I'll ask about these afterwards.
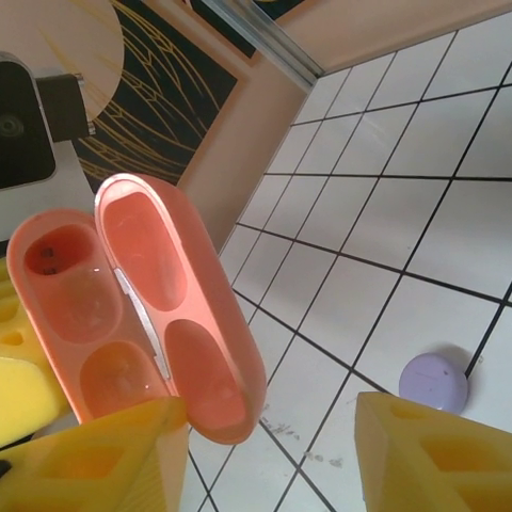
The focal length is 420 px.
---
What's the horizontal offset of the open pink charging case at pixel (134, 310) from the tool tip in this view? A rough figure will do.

Left 31 mm

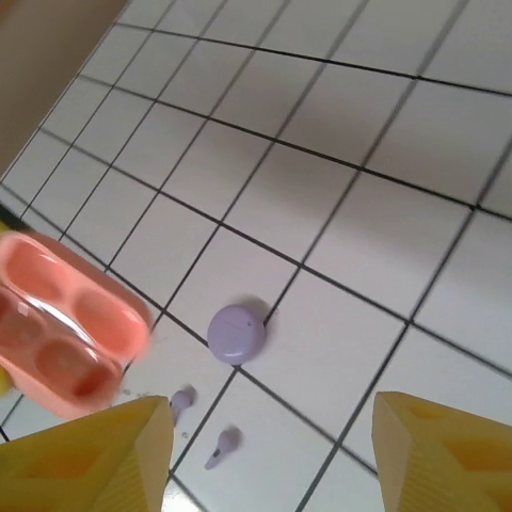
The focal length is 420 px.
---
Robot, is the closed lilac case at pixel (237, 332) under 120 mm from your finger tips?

No

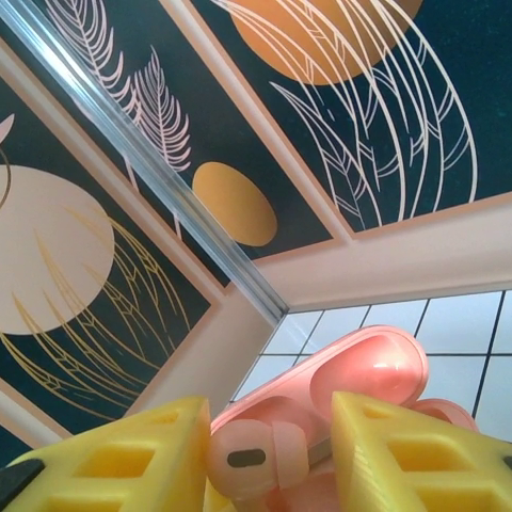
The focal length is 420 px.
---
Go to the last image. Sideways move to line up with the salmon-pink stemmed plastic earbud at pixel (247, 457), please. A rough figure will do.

Left 5 mm

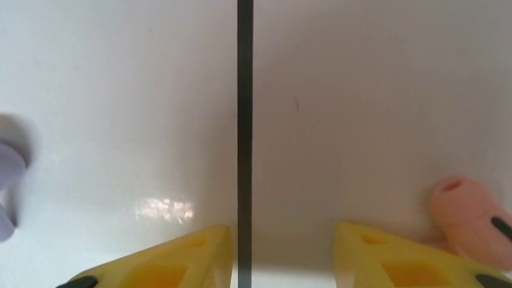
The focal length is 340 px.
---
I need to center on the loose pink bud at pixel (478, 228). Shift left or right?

Right

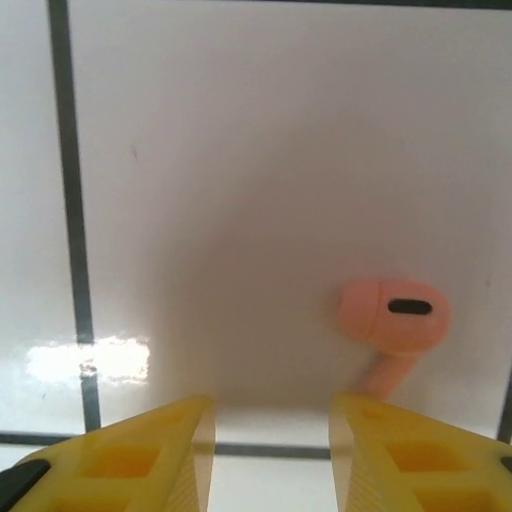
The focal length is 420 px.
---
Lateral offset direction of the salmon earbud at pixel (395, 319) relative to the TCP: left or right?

Right

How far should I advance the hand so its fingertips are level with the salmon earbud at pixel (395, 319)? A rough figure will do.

Roughly 8 mm

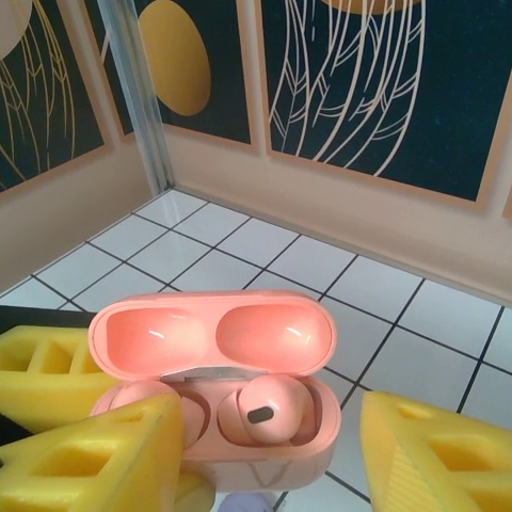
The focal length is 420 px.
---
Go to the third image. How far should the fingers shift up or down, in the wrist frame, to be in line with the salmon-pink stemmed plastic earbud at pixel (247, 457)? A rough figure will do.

Down 2 mm

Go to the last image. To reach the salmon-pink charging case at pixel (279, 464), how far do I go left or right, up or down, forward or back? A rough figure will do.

Right 2 mm, down 10 mm, back 5 mm

